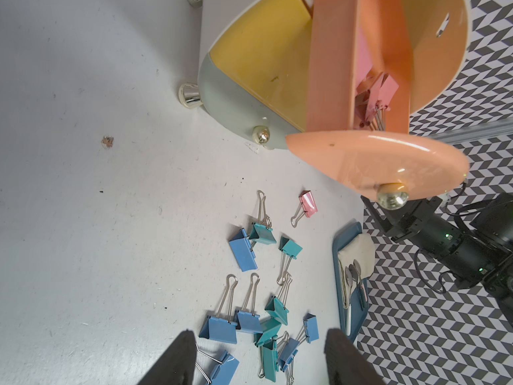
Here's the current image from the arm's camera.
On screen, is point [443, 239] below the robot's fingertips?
No.
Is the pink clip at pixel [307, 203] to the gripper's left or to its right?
Right.
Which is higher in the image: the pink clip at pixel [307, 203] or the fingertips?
The pink clip at pixel [307, 203].
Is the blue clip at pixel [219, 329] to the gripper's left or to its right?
Left.
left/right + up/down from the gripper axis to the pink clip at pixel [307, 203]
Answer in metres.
Right: 0.129 m / down: 0.124 m.
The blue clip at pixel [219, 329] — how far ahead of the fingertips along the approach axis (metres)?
0.128 m.
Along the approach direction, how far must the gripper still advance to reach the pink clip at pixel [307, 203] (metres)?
0.376 m.
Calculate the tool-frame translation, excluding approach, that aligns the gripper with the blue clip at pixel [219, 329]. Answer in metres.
Left: 0.039 m / down: 0.173 m.
